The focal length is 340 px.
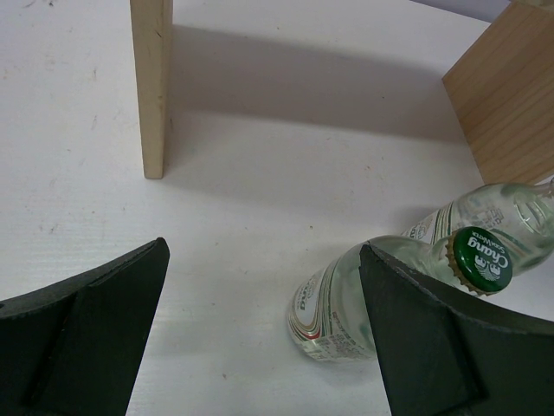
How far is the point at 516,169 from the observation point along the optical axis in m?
0.372

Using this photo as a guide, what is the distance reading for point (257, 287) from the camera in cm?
27.3

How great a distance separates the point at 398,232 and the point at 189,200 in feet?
0.673

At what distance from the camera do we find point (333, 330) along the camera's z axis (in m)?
0.196

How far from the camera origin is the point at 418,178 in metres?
0.380

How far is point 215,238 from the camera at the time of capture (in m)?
0.280

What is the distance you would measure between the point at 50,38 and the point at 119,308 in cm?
33.3

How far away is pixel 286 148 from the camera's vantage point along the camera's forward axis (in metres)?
0.344

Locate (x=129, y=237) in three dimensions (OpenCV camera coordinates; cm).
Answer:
(-11.3, 2.1, 26.1)

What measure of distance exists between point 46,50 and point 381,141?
351mm

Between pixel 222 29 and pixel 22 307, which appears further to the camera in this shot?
pixel 222 29

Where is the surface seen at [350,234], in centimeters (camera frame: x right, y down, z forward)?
(7.0, 2.3, 32.1)

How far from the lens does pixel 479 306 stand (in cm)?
8.1

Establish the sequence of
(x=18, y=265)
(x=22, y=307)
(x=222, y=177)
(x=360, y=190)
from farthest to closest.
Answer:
(x=360, y=190)
(x=222, y=177)
(x=18, y=265)
(x=22, y=307)

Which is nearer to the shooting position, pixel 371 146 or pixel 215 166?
pixel 215 166

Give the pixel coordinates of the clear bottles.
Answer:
[333,303]

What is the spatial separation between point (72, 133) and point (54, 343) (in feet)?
0.854

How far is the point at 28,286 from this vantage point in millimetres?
227
